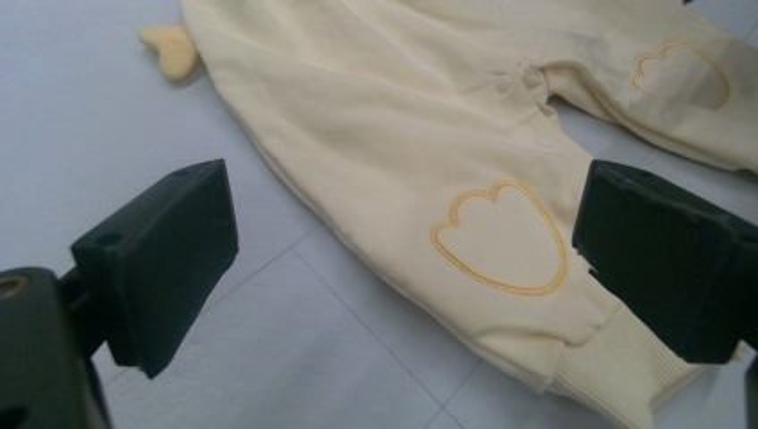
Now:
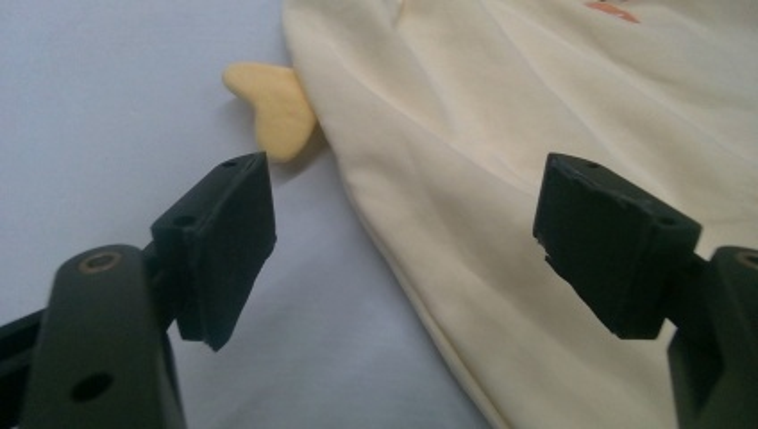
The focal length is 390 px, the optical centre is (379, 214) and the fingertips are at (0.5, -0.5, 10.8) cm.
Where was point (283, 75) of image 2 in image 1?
[177, 31]
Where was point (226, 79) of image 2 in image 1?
[140, 37]
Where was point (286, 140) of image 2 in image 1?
[179, 64]
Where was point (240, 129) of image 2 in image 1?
[149, 64]
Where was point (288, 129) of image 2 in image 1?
[180, 58]
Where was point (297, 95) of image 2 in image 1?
[185, 39]
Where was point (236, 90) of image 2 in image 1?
[147, 42]
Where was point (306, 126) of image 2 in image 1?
[191, 55]
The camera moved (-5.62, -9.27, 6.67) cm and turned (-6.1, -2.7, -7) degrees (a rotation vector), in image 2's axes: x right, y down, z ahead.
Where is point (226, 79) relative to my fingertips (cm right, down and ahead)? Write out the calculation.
Match in image 1: (140, 37)
Lens distortion: small
With the camera's turn undone = (140, 37) rotated by (6.1, 2.7, 7) degrees = (178, -38)
Disparity in y = -38 - 79 = -117 px
Pixels from centre = -38 - 214 = -252 px
Depth = (focal length × move down - pixels from centre × move ahead) / disparity = (390 × (-9.27) - (-252) × 6.67) / (-117) = (-3615.3 - (-1680.84)) / (-117) = -1934.46 / (-117) = 16.5 cm
Right of the camera = (x - centre x) × depth / focal length = (226 - 379) × 16.5 / 390 = -6.5 cm
Down from the camera = (y - centre y) × depth / focal length = (79 - 214) × 16.5 / 390 = -5.7 cm
From the fingertips = (right, down, depth) - fingertips = (-6.5, -5.7, 16.5) - (0.5, -0.5, 10.8) = (-7.0, -5.2, 5.7) cm
If I closed now, would that point be between the fingertips? no
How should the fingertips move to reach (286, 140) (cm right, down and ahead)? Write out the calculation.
Match in image 1: (179, 64)
Lens distortion: small
With the camera's turn undone = (179, 64) rotated by (6.1, 2.7, 7) degrees = (215, -5)
Disparity in y = -5 - 140 = -145 px
Pixels from centre = -5 - 214 = -219 px
Depth = (focal length × move down - pixels from centre × move ahead) / disparity = (390 × (-9.27) - (-219) × 6.67) / (-145) = (-3615.3 - (-1460.73)) / (-145) = -2154.57 / (-145) = 14.9 cm
Right of the camera = (x - centre x) × depth / focal length = (286 - 379) × 14.9 / 390 = -3.6 cm
Down from the camera = (y - centre y) × depth / focal length = (140 - 214) × 14.9 / 390 = -2.8 cm
From the fingertips = (right, down, depth) - fingertips = (-3.6, -2.8, 14.9) - (0.5, -0.5, 10.8) = (-4.1, -2.3, 4.1) cm
If I closed now, would that point be between the fingertips? no
